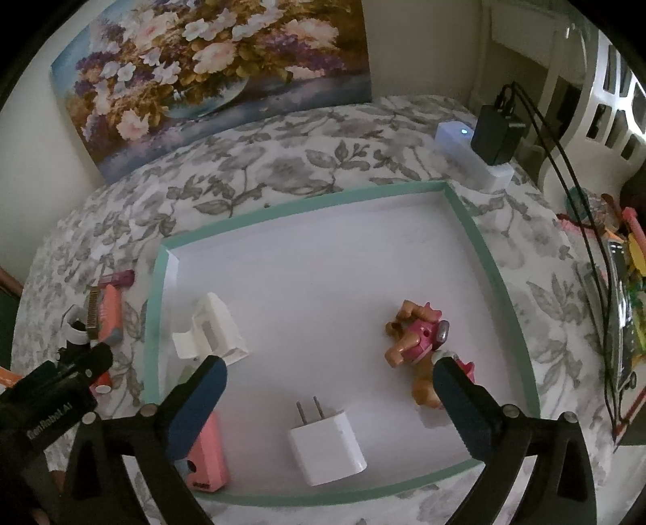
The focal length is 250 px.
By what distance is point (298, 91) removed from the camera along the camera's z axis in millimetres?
319

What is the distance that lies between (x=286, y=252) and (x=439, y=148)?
247mm

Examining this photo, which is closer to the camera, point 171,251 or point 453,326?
point 453,326

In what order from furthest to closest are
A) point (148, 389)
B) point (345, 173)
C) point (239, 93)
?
point (239, 93) → point (345, 173) → point (148, 389)

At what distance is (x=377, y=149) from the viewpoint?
0.278 m

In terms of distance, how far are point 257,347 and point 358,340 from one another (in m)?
0.079

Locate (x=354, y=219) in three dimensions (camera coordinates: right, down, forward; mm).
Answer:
(25, -60, 227)

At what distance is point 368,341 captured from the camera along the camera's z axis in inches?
7.10

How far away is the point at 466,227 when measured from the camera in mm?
194

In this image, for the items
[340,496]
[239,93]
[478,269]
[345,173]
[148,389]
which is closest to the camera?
[340,496]

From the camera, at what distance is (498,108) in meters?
0.164

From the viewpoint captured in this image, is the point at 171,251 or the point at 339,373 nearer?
the point at 339,373

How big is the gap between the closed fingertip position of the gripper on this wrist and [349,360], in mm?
52

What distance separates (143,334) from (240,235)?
0.150 m

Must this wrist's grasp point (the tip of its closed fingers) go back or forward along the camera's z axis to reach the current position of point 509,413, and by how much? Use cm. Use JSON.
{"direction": "back", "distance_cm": 7.1}

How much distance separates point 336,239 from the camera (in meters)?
0.220

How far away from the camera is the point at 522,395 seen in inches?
5.33

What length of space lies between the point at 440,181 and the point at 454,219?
0.039m

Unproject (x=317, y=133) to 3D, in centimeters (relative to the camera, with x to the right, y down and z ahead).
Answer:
(-1.4, -21.6, 30.8)

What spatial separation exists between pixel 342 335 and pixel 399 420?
7.7 centimetres

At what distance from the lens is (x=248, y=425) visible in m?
0.161

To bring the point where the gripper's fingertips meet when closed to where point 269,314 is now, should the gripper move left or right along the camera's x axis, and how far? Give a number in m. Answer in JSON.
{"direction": "left", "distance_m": 0.048}

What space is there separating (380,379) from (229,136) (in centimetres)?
41.2

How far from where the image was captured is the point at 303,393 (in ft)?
0.553

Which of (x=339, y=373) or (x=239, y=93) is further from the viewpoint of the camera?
(x=239, y=93)

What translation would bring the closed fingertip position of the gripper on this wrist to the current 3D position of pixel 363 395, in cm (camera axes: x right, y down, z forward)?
(2.5, 4.2, 3.5)

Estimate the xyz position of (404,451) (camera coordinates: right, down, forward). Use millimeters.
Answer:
(55, 119, 142)
